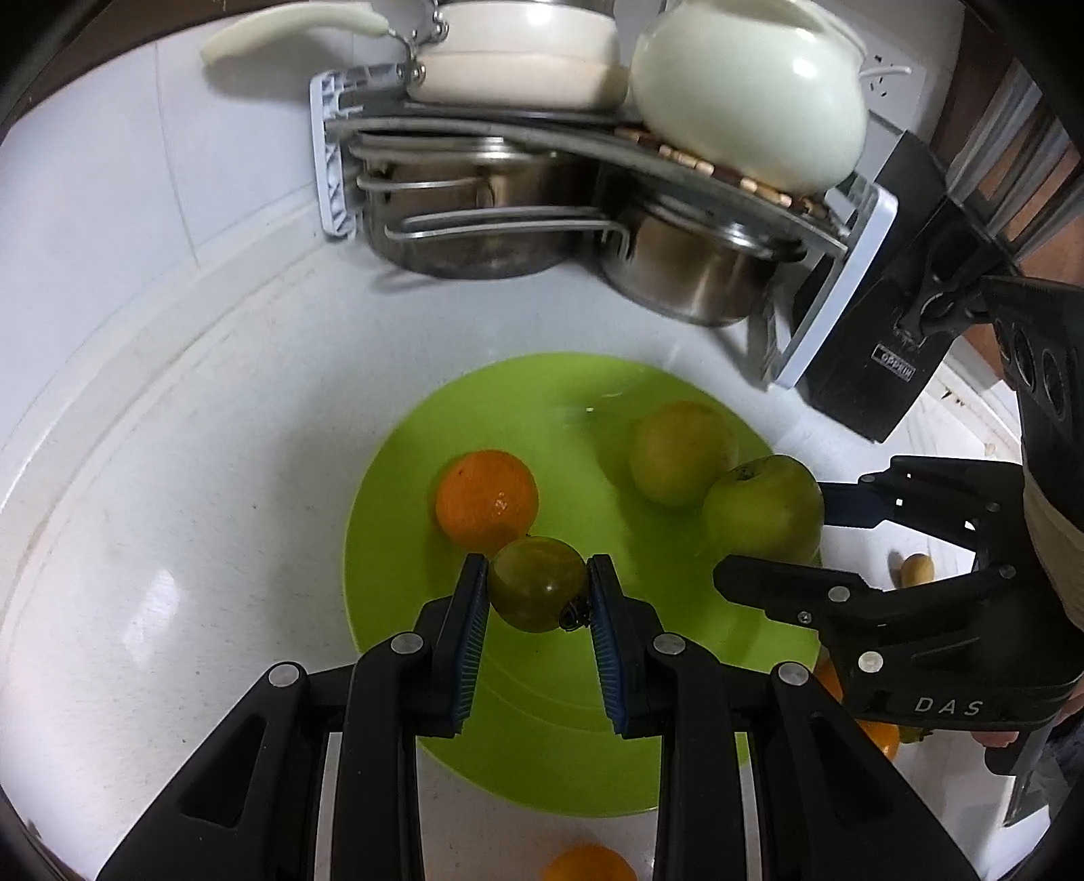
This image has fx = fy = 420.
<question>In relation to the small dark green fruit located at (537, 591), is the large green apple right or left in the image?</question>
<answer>right</answer>
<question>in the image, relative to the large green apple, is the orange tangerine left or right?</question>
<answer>left</answer>
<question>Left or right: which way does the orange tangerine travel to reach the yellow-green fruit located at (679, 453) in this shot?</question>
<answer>right</answer>
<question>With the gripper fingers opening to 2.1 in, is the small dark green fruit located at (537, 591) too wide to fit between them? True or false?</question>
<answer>False</answer>
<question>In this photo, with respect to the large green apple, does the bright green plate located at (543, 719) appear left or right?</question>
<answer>left</answer>
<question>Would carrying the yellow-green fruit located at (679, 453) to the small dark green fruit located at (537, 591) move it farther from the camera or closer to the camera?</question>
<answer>closer</answer>
